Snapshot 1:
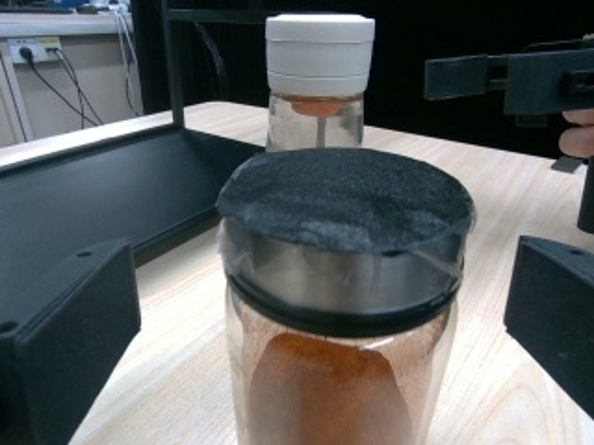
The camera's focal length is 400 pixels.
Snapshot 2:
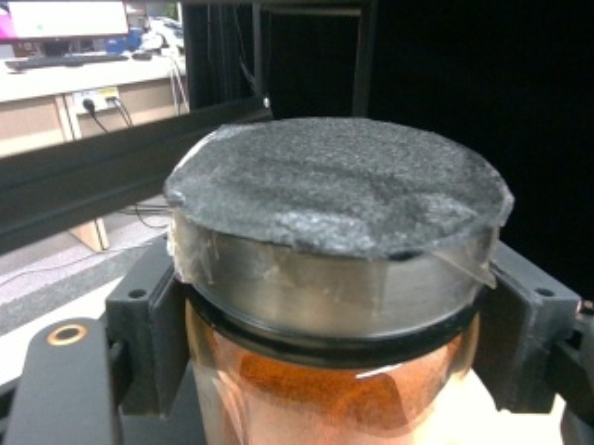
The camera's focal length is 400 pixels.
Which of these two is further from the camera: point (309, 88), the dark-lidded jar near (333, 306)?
point (309, 88)
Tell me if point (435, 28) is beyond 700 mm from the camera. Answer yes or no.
yes
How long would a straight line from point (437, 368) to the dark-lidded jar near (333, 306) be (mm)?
25 mm
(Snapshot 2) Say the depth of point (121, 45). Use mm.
1753 mm
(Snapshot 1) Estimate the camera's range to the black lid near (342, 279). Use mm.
73 mm
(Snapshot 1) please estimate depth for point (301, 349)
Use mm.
82 mm
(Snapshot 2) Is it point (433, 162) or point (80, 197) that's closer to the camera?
point (433, 162)
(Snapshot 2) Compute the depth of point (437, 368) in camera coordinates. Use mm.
69 mm
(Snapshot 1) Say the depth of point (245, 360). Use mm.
95 mm
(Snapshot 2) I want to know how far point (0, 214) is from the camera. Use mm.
264 mm
